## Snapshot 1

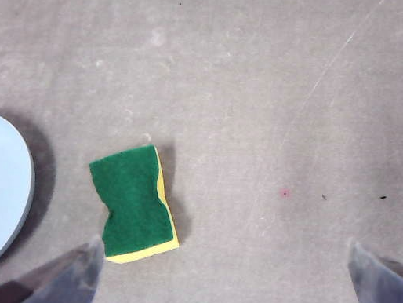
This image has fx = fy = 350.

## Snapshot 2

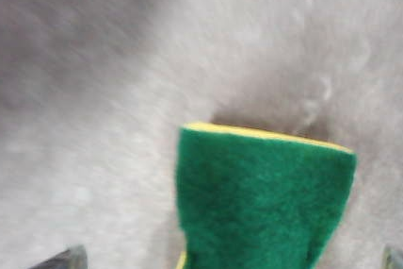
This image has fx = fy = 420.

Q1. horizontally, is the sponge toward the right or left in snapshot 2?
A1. right

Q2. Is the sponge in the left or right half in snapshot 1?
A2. left

